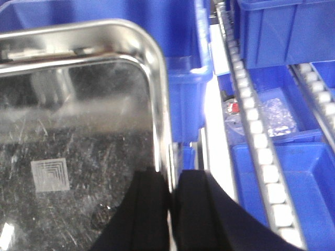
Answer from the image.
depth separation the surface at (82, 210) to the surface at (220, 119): 0.487 m.
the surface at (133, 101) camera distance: 0.183 m.
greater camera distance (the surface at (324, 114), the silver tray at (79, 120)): The surface at (324, 114).
